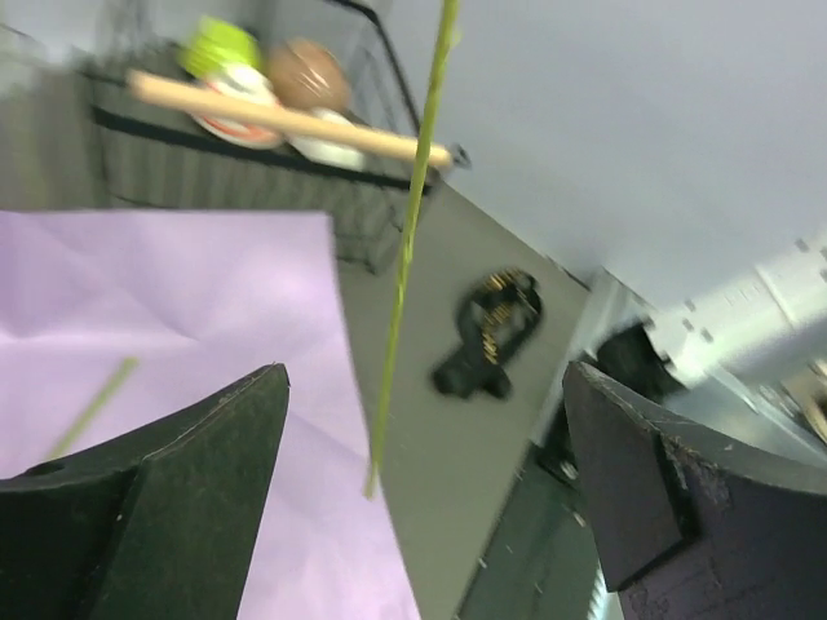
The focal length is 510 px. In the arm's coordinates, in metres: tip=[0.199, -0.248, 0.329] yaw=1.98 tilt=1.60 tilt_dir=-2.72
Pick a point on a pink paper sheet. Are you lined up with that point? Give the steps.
Pink paper sheet: at (213, 296)
Going straight down, the gripper lands at: (260, 602)
Error right in the image ≈ -0.101 m
Error up in the image ≈ 0.235 m
Image right, in the arm's axes = (cos(yaw), sin(yaw)) = (cos(1.98), sin(1.98)) = (-0.398, 0.917)
Image up, in the arm's axes = (-sin(yaw), cos(yaw)) = (-0.917, -0.398)
Move = error right * image right + error up * image up = -0.101 * (-0.398, 0.917) + 0.235 * (-0.917, -0.398) = (-0.175, -0.186) m
Target = tip + move = (0.199, -0.248) + (-0.175, -0.186) = (0.024, -0.434) m
Distance to move = sqrt((-0.175)^2 + (-0.186)^2) = 0.255 m
Lined up (within 0.02 m)? 0.255 >= 0.02, so no
